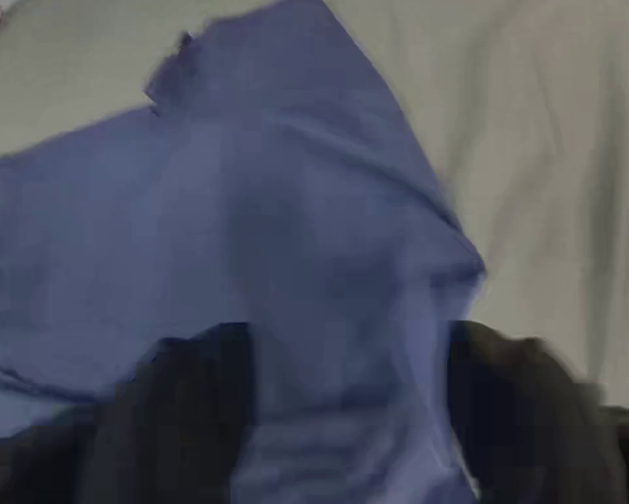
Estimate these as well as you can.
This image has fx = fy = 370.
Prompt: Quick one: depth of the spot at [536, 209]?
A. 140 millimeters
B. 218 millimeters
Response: B

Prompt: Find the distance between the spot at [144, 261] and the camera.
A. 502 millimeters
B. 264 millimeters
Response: B

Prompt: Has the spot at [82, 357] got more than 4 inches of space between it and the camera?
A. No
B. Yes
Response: B

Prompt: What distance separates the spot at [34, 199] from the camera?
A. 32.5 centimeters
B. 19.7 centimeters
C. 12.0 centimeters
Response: A

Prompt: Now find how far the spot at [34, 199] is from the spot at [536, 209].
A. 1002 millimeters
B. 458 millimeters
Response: B

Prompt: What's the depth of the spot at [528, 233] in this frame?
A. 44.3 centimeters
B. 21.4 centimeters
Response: B

